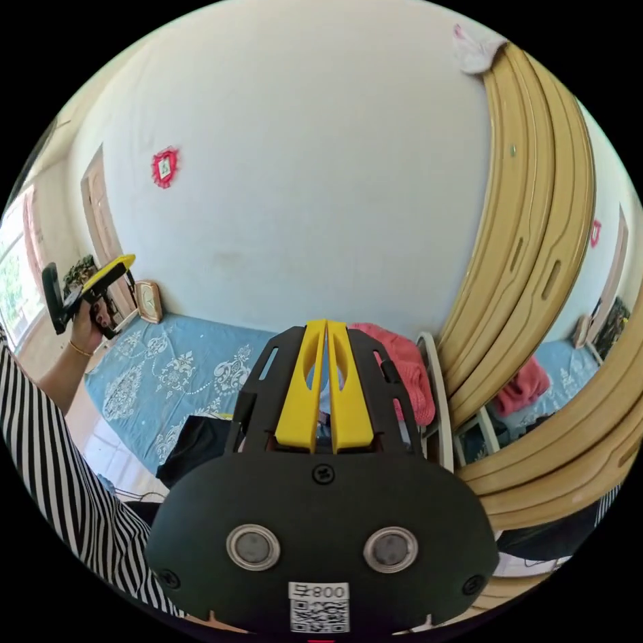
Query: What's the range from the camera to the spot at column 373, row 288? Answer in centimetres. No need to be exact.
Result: Approximately 84 centimetres
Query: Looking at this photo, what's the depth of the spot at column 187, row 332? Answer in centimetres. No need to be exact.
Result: Approximately 120 centimetres
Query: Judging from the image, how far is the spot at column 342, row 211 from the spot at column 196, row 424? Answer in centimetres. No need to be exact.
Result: Approximately 96 centimetres
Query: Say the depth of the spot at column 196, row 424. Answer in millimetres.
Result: Approximately 537 millimetres
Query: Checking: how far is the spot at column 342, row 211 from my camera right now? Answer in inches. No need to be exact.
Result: Approximately 26 inches
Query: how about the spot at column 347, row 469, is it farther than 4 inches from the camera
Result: No
